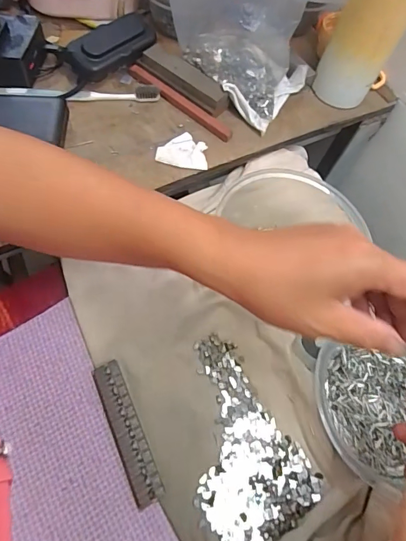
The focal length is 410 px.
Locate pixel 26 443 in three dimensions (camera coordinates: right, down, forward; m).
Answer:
(-0.127, 0.117, 0.347)

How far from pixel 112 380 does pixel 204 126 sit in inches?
10.59

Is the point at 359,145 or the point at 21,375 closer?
the point at 21,375

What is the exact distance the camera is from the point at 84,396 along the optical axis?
36.1 cm

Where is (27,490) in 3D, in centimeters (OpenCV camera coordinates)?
(-12.0, 14.3, 33.7)

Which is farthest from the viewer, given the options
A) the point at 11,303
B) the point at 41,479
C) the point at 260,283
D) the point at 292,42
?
the point at 292,42

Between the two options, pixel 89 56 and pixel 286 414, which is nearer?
pixel 286 414

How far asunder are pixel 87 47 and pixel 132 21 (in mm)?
78

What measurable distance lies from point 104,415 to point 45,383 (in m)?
0.05

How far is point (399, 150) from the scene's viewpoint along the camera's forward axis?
53.4 centimetres

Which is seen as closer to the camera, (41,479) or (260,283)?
(260,283)

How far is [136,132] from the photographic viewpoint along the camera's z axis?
0.43 metres

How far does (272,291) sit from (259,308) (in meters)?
0.01

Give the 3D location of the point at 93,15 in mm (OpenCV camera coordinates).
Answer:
(-140, -324, 465)

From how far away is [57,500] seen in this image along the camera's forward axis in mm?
338

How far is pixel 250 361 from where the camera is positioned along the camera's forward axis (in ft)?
1.25

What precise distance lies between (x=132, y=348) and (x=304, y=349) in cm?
15.5

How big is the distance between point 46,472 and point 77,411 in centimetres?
4.1

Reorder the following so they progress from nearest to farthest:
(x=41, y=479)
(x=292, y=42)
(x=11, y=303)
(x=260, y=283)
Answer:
(x=260, y=283), (x=41, y=479), (x=11, y=303), (x=292, y=42)

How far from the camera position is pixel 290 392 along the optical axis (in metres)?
0.38

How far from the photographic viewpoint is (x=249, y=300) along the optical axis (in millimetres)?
238

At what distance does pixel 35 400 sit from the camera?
0.36m

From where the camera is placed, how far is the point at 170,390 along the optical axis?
1.205ft
